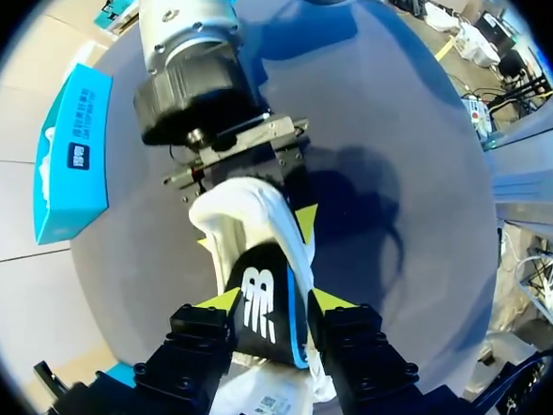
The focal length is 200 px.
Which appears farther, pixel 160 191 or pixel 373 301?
pixel 160 191

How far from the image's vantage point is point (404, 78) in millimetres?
188

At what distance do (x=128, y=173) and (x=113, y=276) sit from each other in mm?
219

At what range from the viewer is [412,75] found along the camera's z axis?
0.18m

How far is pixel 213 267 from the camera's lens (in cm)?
24.1

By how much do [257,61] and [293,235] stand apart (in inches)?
9.72

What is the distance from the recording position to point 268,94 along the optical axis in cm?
22.4

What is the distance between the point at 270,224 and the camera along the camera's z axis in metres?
0.13

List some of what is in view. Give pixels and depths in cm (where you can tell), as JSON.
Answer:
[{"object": "opened tongue", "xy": [261, 407]}, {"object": "black insole", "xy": [261, 308], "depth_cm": 11.8}]

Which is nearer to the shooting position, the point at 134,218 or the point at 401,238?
the point at 401,238

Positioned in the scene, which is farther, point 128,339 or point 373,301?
point 128,339

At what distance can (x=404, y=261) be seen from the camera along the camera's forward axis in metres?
0.19

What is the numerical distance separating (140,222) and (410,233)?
38.5 centimetres

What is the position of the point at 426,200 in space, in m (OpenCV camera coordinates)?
(0.179, -0.010, 0.188)

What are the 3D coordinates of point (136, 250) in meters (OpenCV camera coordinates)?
(-0.238, 0.070, 0.271)

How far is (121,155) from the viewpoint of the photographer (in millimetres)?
279

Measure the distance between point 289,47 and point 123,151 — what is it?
334 millimetres

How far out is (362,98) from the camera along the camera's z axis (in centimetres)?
20.1
